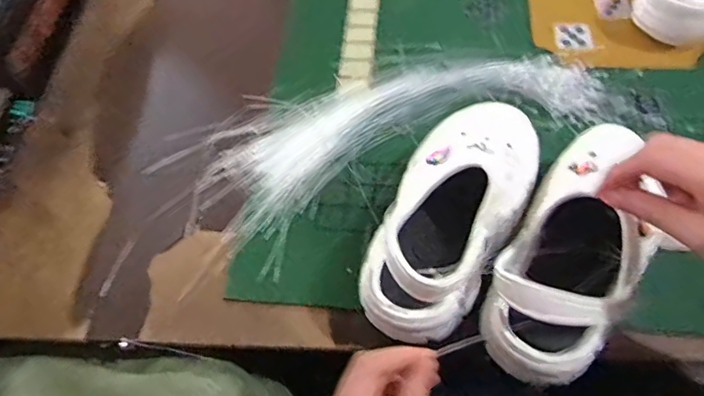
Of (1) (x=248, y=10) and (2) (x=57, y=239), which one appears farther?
(1) (x=248, y=10)

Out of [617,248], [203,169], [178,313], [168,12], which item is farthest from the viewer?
[168,12]

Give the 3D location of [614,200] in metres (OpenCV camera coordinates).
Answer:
(0.179, 0.002, 0.343)

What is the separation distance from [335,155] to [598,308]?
305mm

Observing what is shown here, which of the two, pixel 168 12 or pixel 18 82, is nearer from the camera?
pixel 18 82

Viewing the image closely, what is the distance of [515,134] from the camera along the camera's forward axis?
0.478 meters

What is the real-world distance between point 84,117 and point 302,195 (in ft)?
0.954

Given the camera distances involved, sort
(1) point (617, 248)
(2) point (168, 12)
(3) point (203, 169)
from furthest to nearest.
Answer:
(2) point (168, 12)
(3) point (203, 169)
(1) point (617, 248)

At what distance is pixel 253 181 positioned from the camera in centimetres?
54.7

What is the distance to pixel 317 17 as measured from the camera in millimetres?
708

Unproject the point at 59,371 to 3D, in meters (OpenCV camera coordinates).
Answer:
(-0.292, 0.174, 0.505)

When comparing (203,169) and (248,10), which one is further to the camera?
(248,10)

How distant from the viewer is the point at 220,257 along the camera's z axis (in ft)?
1.685

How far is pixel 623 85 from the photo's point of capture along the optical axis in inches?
23.01

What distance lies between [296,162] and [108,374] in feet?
0.947

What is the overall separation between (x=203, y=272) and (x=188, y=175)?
0.117 m

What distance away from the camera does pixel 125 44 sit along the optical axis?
0.666m

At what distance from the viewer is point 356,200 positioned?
0.540 m

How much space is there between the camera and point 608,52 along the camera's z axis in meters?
0.639

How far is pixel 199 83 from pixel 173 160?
0.123m

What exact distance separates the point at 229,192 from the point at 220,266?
0.083 m

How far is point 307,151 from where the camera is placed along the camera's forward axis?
1.854 feet

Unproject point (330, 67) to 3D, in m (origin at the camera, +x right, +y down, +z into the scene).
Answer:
(-0.028, -0.165, 0.639)
